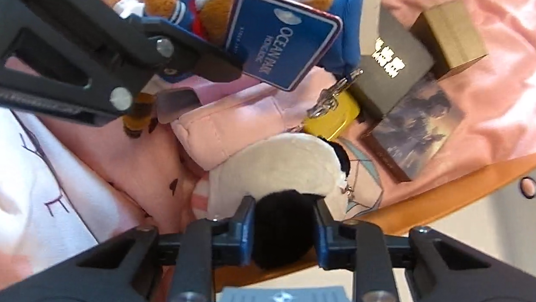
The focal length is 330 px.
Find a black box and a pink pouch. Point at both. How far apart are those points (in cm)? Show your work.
Black box: at (399, 61), depth ~ 26.1 cm
Pink pouch: at (221, 128), depth ~ 17.5 cm
Gap across the image ~ 14.4 cm
Depth gap = 26.1 - 17.5 = 8.6 cm
Distance = sqrt(gap across the image**2 + depth gap**2) = sqrt(14.4**2 + 8.6**2) = 16.8 cm
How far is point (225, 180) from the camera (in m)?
0.167
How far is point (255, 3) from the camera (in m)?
0.110
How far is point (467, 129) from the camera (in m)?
0.292
